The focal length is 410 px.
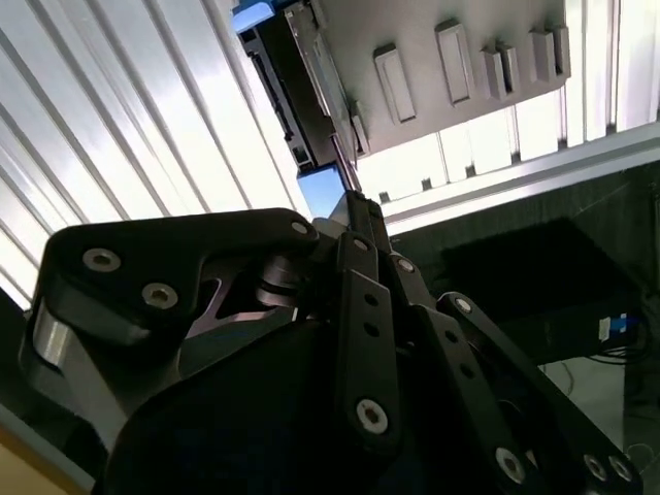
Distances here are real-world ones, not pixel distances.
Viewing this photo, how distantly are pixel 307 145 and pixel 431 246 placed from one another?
1.226 metres

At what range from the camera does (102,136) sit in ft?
1.136

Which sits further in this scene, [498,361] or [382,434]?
[498,361]

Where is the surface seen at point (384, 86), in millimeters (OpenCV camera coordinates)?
(42, -121, 309)

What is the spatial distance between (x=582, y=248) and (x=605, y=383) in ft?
2.469

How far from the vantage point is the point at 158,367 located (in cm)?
7.4

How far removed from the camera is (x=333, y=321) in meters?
0.091

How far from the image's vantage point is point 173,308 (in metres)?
0.073

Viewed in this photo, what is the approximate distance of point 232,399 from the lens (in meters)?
0.065

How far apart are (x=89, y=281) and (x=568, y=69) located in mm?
331

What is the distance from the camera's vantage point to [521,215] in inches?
50.89

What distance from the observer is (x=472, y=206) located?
1.245 ft

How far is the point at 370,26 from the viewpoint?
0.966 feet

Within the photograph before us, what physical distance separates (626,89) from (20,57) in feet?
1.563

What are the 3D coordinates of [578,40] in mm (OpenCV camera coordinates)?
(187, -154, 304)

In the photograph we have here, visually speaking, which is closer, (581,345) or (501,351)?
(501,351)

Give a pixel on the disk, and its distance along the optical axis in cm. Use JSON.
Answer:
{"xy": [289, 102], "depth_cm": 18.1}

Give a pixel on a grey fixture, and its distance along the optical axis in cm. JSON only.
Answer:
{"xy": [413, 26], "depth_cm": 29.4}
